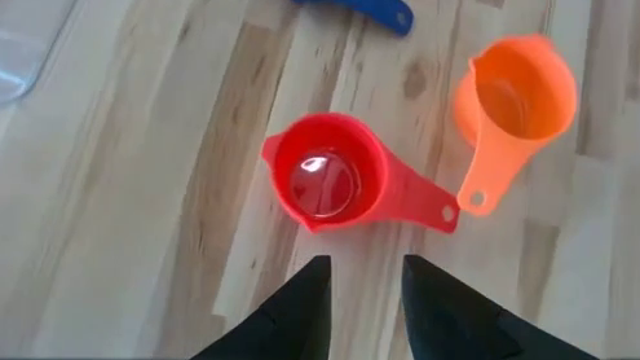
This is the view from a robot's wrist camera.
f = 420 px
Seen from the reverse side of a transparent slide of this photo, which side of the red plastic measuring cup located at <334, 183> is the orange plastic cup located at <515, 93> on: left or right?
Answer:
left
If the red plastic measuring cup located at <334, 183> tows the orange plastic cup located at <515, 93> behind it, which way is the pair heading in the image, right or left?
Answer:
left
